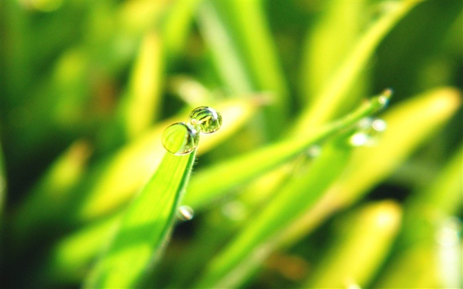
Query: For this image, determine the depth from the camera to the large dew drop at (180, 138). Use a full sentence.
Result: Along the camera's viewing axis, the large dew drop at (180, 138) is 0.042 m out.
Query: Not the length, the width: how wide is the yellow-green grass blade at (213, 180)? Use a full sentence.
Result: The width of the yellow-green grass blade at (213, 180) is 0.004 m.
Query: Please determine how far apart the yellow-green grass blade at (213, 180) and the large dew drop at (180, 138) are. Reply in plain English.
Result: Straight-line distance, the yellow-green grass blade at (213, 180) to the large dew drop at (180, 138): 0.014 m.
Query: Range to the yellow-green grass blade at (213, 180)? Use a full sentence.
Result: Relative to the camera, the yellow-green grass blade at (213, 180) sits at a depth of 0.056 m.
